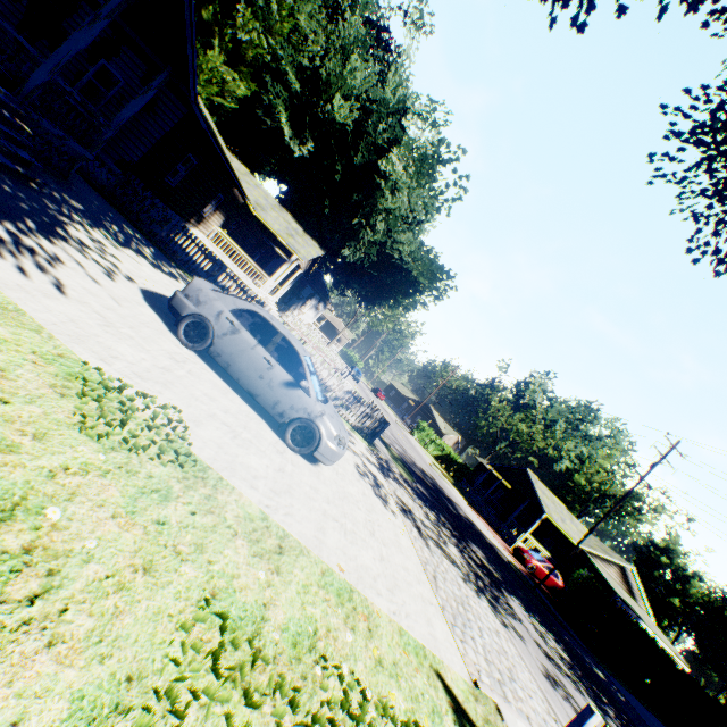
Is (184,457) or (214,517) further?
(184,457)

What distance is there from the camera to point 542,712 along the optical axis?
6.71m

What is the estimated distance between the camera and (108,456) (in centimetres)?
337

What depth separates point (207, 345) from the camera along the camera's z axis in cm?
736

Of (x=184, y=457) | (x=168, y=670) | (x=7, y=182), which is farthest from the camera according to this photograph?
(x=7, y=182)

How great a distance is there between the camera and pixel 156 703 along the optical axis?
2.12 m

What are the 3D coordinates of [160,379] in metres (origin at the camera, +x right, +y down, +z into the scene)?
(-3.00, 0.24, 5.38)

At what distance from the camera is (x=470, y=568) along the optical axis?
39.4 feet

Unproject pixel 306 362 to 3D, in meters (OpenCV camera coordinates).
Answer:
(-1.21, -0.01, 7.69)

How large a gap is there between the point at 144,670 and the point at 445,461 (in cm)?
5586

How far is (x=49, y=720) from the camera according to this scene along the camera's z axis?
1729mm

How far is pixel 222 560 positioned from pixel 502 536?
40108mm

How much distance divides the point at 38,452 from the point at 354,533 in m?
5.06

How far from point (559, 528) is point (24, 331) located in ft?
135

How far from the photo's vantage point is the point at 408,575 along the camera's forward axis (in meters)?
7.04

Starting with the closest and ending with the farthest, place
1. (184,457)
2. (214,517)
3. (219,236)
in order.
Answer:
(214,517)
(184,457)
(219,236)

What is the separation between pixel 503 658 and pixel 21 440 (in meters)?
8.92

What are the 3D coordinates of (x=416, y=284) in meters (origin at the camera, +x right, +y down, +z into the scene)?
(4.84, -7.23, 33.28)

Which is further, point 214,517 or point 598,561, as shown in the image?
point 598,561

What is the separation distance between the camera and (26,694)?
174 centimetres

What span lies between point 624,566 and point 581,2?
139 ft

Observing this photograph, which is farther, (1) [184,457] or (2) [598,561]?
(2) [598,561]

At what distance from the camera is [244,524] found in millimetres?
4188
